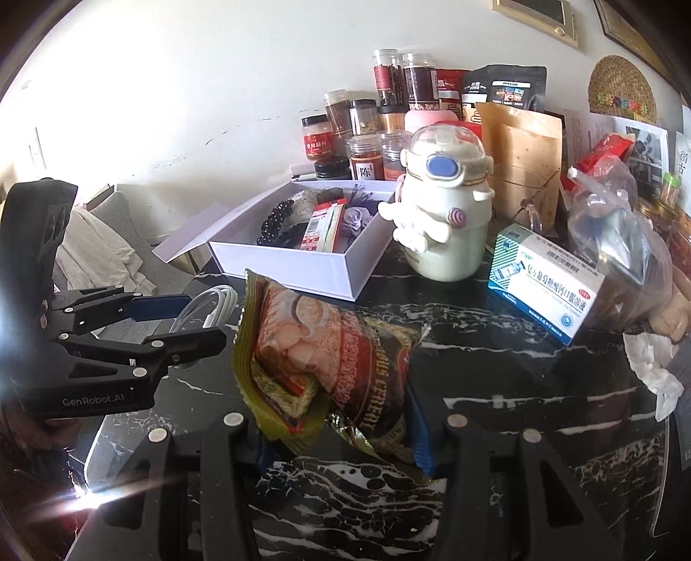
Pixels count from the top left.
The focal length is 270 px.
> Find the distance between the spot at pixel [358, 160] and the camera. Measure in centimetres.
43cm
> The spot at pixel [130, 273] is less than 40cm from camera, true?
No
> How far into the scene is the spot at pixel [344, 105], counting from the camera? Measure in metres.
0.48m
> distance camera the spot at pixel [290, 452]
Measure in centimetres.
8cm
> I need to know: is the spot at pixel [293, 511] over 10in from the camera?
No
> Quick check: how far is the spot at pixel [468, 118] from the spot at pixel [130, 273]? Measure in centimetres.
109cm
